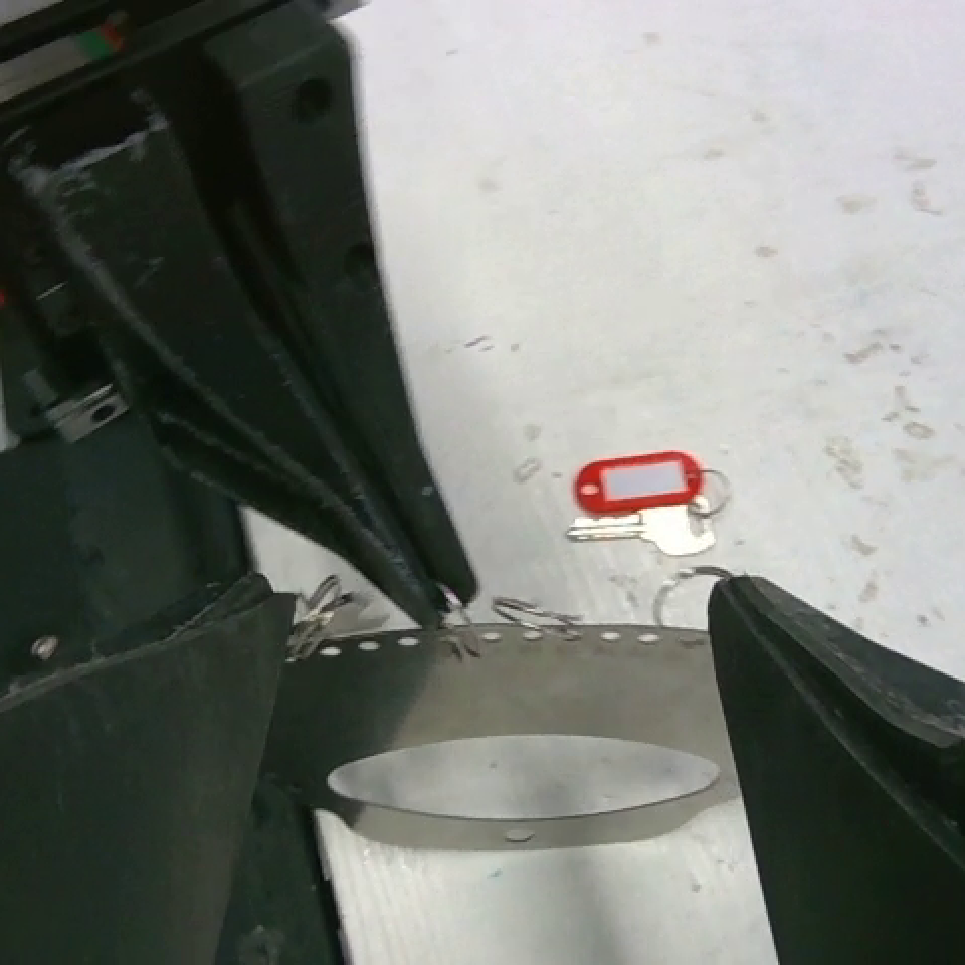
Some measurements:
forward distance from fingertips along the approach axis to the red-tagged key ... 133 mm
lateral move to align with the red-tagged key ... Right: 48 mm
